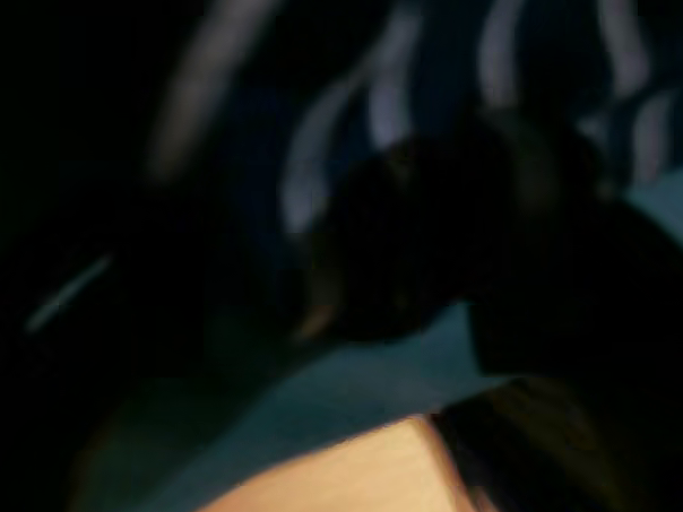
Checking the surface at x=669, y=170 against the surface at x=162, y=144, the farther from the camera turns out to be the surface at x=669, y=170.
Checking the surface at x=228, y=402 against the surface at x=547, y=452, the farther from the camera turns out to be the surface at x=547, y=452.
The estimated depth of the surface at x=607, y=81 from the camera is fourteen centimetres.
A straight line from the surface at x=586, y=20 to the surface at x=228, y=402 would be eleven centimetres long.
As far as I can tell, the surface at x=586, y=20 is thirteen centimetres from the camera.
The depth of the surface at x=584, y=18 is thirteen centimetres.
